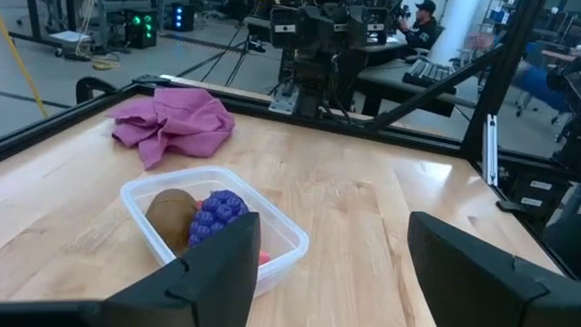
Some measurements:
camera proximity the surface at (46,262) vs the surface at (539,186): The surface at (46,262)
range to the surface at (406,180): 59 cm
closer one (the surface at (191,19), the surface at (376,71)): The surface at (376,71)
nearest pick (the surface at (458,150), the surface at (362,10)): The surface at (362,10)
line length the surface at (539,186) to the surface at (46,262): 88 cm
the surface at (362,10) / the surface at (406,180) distance: 28 cm
d(the surface at (376,71), the surface at (191,19)): 461 cm
